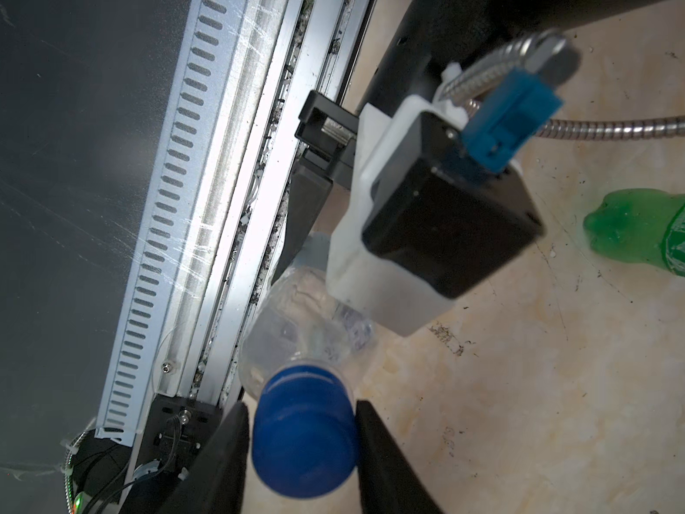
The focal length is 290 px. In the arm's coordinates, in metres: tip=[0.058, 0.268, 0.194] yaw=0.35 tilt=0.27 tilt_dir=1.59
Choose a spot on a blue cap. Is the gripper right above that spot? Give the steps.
Blue cap: at (304, 445)
Going straight down, the gripper lands at: (303, 423)
Gap right in the picture ~ -0.001 m
Gap up in the picture ~ 0.006 m, after correcting for the viewing angle (in raw pixels, the point is below the landing spot)
Picture right, in the arm's axes = (cos(yaw), sin(yaw)) = (cos(0.35), sin(0.35)) = (0.939, 0.343)
Picture up, in the arm's axes = (-sin(yaw), cos(yaw)) = (-0.343, 0.939)
Move = gap right * picture right + gap up * picture up = -0.001 * (0.939, 0.343) + 0.006 * (-0.343, 0.939) = (-0.003, 0.005) m
Goal = tip + move = (0.058, 0.268) + (-0.003, 0.005) = (0.055, 0.273) m
Length of the move = sqrt((-0.003)**2 + 0.005**2) = 0.006 m
Lined up (within 0.02 m)? 0.006 < 0.02, so yes
